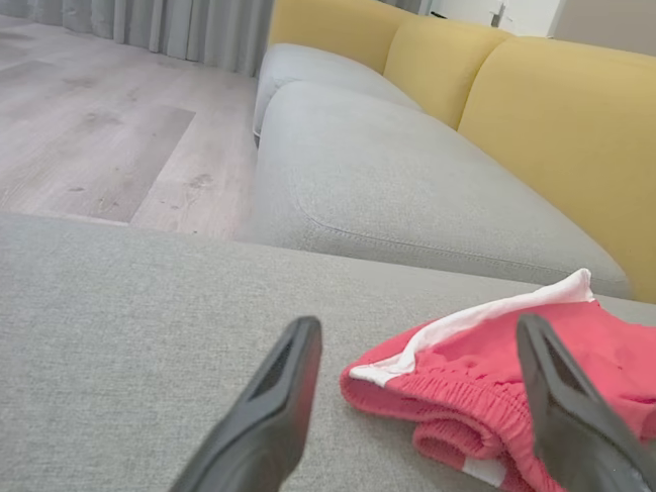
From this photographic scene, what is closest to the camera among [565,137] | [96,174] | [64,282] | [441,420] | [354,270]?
[441,420]

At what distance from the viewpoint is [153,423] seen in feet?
0.728

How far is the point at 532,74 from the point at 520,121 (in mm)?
125

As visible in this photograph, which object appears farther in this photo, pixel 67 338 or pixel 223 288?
pixel 223 288

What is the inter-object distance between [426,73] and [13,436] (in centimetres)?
202.9

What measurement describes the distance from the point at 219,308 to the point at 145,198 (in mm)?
1138

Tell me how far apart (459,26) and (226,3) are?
6.496 ft

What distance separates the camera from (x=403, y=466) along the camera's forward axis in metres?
0.220

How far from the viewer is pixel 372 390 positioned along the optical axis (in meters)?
0.236

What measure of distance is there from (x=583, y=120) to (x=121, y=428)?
3.461ft

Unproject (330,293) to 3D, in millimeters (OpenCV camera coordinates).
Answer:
(2, 35, 364)

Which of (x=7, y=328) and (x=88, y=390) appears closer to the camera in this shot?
(x=88, y=390)

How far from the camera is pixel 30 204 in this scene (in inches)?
47.50

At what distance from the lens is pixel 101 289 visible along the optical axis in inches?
12.37

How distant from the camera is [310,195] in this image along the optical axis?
0.680m

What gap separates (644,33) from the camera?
128.7 cm

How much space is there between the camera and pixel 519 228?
0.710 meters

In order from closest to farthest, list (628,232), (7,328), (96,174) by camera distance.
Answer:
(7,328) → (628,232) → (96,174)

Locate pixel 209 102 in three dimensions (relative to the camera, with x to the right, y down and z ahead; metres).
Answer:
(-0.543, -0.673, 2.539)

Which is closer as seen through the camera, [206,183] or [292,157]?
[292,157]

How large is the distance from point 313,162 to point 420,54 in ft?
5.173

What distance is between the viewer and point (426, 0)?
3.308 m

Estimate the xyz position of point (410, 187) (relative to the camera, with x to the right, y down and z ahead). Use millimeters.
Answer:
(124, -86, 735)
